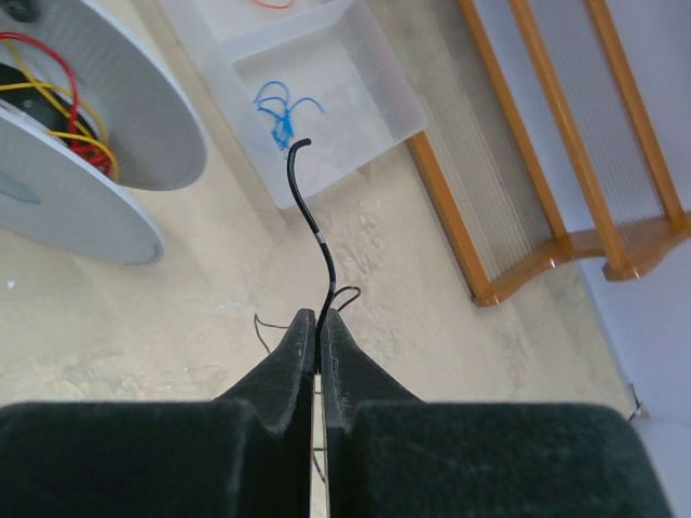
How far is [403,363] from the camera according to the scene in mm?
498

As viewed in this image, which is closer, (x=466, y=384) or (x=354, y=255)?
(x=354, y=255)

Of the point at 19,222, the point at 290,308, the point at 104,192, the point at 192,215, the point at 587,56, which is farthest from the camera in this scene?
the point at 587,56

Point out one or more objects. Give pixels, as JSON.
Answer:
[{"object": "clear tray", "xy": [351, 76]}]

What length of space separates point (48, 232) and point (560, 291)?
60.8 cm

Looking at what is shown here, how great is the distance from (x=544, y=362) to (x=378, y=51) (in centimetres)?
43.3

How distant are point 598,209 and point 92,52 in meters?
0.42

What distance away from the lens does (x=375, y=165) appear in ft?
1.68

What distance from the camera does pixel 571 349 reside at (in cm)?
64.9

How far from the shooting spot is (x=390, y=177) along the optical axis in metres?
0.52

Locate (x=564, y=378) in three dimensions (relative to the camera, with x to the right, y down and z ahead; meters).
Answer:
(0.290, 0.159, 0.633)

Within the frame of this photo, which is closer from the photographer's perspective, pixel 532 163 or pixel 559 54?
pixel 559 54

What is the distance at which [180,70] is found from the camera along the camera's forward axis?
41.2cm

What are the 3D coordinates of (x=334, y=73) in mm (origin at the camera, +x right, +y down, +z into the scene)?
(-13, -195, 496)

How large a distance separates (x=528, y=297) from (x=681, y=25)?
32.6cm

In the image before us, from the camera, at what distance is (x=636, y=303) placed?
0.67m

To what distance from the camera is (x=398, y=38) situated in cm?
55.2

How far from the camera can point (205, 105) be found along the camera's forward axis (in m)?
0.42
